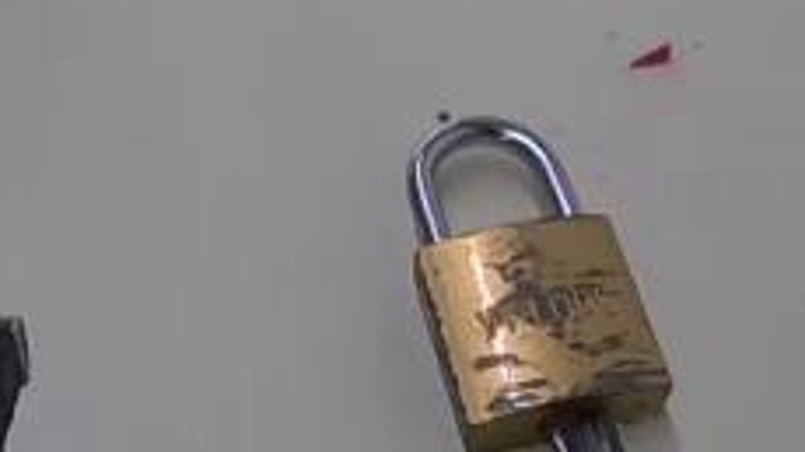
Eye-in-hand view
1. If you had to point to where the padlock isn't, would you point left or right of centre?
Left.
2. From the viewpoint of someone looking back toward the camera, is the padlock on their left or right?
Left.
